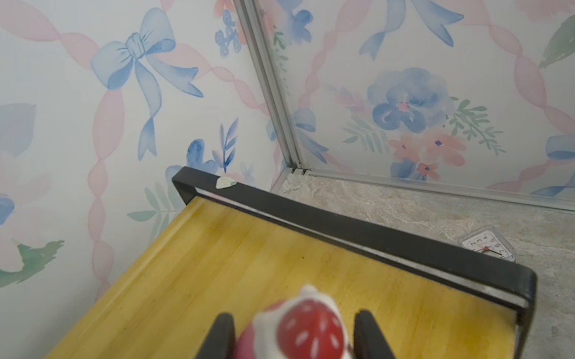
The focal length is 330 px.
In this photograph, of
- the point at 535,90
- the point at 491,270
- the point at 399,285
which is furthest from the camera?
the point at 535,90

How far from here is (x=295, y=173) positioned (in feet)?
2.568

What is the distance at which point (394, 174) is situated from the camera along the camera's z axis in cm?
74.5

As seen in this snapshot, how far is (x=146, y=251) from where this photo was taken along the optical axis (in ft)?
0.729

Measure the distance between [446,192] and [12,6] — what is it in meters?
0.685

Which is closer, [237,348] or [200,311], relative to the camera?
[237,348]

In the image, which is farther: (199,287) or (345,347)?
(199,287)

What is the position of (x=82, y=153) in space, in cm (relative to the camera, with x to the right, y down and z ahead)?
(-25.5, -3.2, 41.5)

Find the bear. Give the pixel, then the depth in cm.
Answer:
(302, 354), 6.8 cm

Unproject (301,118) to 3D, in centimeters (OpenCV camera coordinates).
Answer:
(3.2, -13.4, 76.1)

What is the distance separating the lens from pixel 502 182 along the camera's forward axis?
0.640 metres

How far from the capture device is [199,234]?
220 mm

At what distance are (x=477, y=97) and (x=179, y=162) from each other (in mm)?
512

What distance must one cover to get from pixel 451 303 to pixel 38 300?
0.440m

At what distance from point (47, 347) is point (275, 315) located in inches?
18.32

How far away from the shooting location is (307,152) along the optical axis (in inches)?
32.43

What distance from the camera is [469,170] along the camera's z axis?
0.655 meters

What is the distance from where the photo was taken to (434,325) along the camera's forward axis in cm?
14.7
